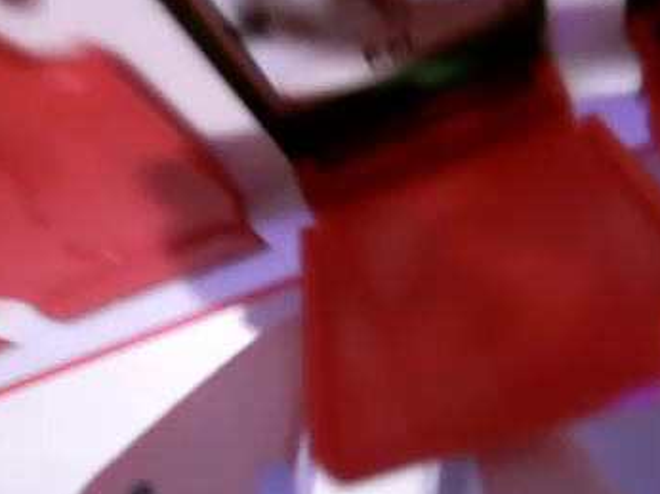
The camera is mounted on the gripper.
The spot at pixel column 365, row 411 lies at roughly 51 millimetres from the camera.
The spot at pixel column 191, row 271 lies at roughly 70 millimetres from the camera.
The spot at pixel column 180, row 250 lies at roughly 66 millimetres from the camera.
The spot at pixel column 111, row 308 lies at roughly 73 millimetres from the camera.
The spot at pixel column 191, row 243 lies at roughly 65 millimetres from the camera.
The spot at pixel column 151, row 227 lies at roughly 61 millimetres from the camera.
